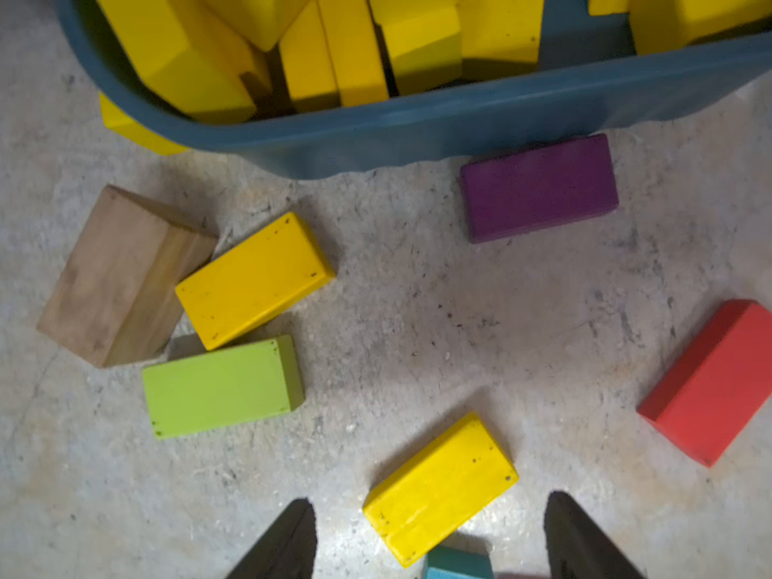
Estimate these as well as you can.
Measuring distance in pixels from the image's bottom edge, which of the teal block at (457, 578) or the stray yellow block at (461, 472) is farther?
the stray yellow block
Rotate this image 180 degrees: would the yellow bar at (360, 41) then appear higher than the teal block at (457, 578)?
no
